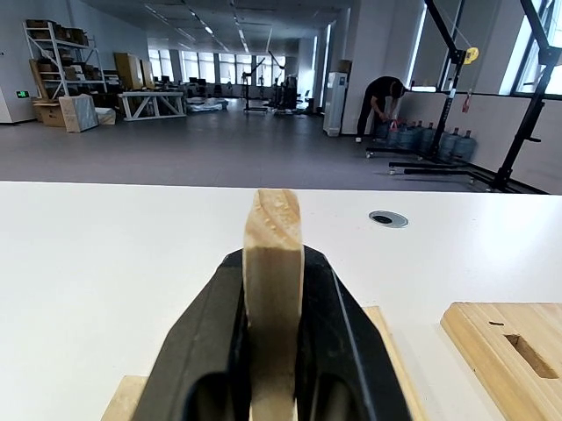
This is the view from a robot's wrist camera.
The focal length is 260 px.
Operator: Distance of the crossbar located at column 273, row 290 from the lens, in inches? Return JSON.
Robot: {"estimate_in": 2.4}
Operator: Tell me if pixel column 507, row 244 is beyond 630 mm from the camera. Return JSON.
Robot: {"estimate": false}
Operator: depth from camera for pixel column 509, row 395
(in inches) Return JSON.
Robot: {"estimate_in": 6.5}
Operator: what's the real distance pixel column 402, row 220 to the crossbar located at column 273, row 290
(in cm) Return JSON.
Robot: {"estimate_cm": 40.1}
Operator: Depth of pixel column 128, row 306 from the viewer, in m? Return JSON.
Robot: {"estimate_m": 0.235}
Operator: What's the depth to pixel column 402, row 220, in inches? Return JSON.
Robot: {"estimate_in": 16.2}
